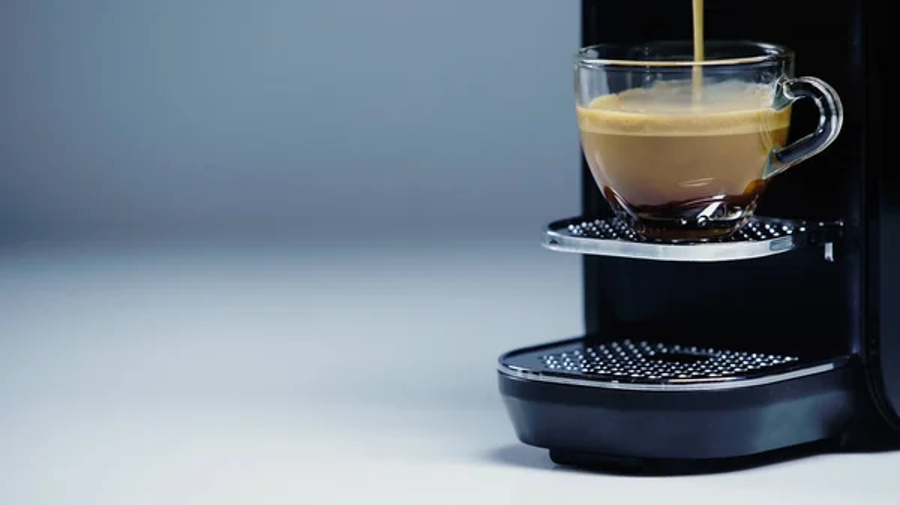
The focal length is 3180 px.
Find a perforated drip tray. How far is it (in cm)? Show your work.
Pixel: (654, 366)
Opposite edges: (501, 363), (843, 363)
Size in pixels = 843 - 501 = 342 px
True size ≈ 10.6 cm
Depth = focal length · true size / size in pixels = 3180 · 10.6 / 342 = 98.6 cm
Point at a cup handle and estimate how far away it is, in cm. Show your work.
Pixel: (821, 131)
Opposite edges: (777, 174), (824, 81)
Size in pixels = √((824 - 777)² + (174 - 81)²) = 104 px
True size ≈ 3.2 cm
Depth = focal length · true size / size in pixels = 3180 · 3.2 / 104 = 97.8 cm
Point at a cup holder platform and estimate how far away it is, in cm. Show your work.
Pixel: (696, 252)
Opposite edges: (543, 240), (840, 237)
Size in pixels = √((840 - 543)² + (240 - 237)²) = 297 px
True size ≈ 9.1 cm
Depth = focal length · true size / size in pixels = 3180 · 9.1 / 297 = 97.4 cm
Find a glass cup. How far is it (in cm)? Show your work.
Pixel: (692, 132)
Opposite edges: (581, 138), (842, 117)
Size in pixels = √((842 - 581)² + (138 - 117)²) = 262 px
True size ≈ 8.0 cm
Depth = focal length · true size / size in pixels = 3180 · 8.0 / 262 = 97.1 cm
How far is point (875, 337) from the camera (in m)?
0.988
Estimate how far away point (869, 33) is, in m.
0.974
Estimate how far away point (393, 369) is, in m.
1.160
